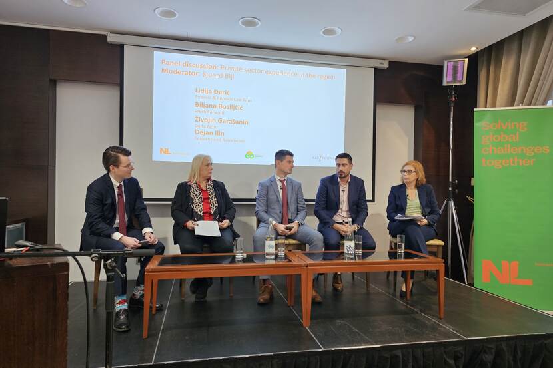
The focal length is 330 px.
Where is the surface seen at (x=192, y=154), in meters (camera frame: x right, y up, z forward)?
(-0.89, 0.31, 3.53)

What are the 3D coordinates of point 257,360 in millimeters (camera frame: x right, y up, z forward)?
(-98, -913, 1711)

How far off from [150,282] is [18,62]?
2.79m

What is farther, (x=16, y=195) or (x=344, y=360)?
(x=16, y=195)

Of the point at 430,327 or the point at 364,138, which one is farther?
the point at 364,138

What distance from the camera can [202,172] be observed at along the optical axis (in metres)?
2.89

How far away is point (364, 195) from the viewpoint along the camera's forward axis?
3.26 metres

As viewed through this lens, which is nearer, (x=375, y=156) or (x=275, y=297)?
(x=275, y=297)

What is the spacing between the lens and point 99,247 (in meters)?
2.29

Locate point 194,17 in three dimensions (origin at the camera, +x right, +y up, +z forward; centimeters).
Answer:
(-75, 154, 305)

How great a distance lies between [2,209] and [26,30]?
2.98 metres

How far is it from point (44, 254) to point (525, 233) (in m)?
3.51

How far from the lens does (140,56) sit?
3375 millimetres

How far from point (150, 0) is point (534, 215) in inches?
149

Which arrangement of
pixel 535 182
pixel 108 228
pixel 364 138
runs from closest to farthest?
pixel 108 228, pixel 535 182, pixel 364 138

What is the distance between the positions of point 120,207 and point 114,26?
1888 millimetres

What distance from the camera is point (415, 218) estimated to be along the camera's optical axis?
3.03 meters

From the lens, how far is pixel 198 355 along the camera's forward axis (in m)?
1.71

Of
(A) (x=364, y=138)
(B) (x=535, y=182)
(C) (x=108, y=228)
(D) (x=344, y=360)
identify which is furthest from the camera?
(A) (x=364, y=138)

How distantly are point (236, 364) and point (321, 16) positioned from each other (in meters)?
2.86

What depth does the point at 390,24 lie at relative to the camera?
3.16 m

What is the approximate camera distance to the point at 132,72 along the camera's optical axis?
3361 mm

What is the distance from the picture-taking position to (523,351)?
200 centimetres
